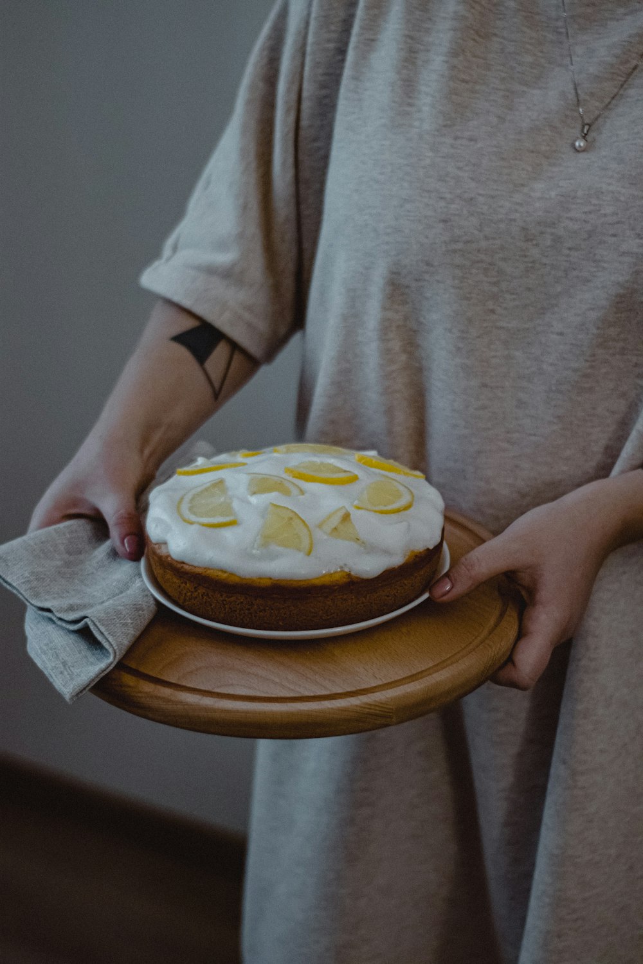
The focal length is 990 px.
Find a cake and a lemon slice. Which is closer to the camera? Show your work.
Cake: at (293, 535), depth ≈ 70.7 cm
Lemon slice: at (312, 448), depth ≈ 83.1 cm
Comparison: 70.7 < 83.1
Closer: cake
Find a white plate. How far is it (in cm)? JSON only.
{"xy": [283, 632], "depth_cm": 69.6}
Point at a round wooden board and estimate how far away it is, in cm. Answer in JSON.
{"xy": [320, 666], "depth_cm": 67.5}
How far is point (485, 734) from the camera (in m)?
0.896
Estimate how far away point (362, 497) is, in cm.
73.9
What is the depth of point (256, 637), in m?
0.706
